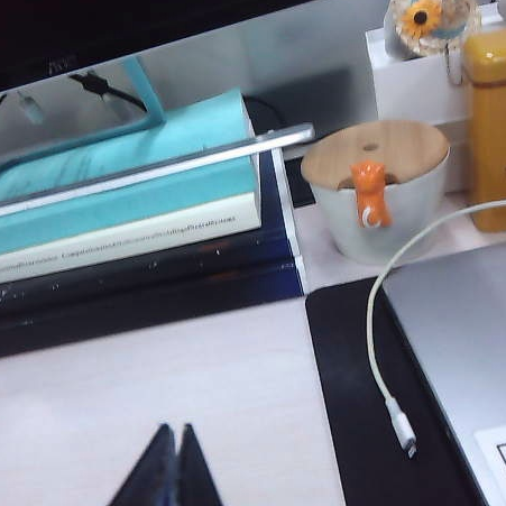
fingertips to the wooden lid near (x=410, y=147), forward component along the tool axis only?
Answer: 28.6 cm
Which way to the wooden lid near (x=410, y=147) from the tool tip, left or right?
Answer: right
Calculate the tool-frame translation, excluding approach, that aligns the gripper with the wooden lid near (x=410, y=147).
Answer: right 13.3 cm; down 5.6 cm
